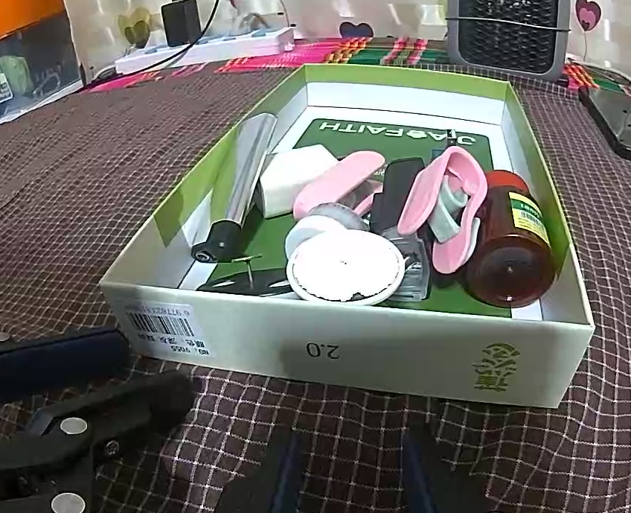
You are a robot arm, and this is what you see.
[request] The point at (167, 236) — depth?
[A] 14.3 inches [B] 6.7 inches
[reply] B
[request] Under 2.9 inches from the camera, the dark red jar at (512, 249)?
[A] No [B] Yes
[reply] A
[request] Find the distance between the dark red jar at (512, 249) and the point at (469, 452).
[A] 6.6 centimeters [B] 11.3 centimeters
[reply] A
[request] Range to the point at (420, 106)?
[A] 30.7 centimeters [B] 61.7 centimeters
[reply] A
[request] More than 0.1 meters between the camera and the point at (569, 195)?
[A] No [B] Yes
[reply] B
